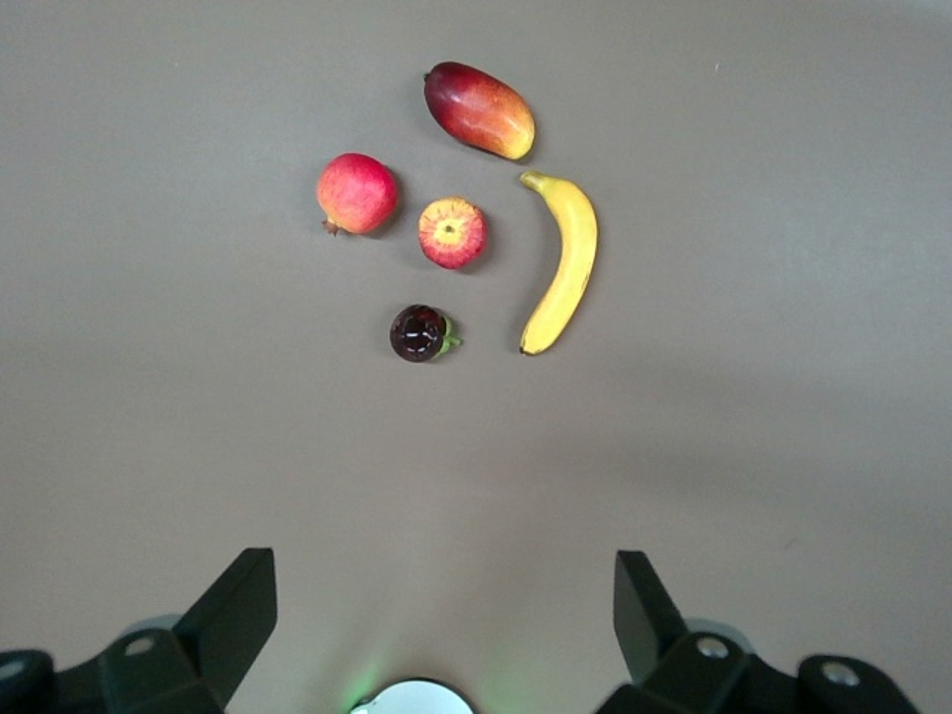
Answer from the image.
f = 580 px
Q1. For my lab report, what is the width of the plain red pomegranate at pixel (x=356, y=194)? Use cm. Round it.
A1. 8 cm

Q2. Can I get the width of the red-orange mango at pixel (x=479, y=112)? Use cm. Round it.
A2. 7 cm

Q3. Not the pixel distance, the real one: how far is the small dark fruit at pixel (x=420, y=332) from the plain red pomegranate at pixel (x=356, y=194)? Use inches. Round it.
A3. 6 in

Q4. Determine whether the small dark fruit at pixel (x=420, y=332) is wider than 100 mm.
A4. No

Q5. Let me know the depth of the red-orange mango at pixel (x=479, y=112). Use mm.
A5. 557 mm

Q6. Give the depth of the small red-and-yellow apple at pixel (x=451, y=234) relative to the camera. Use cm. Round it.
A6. 57 cm

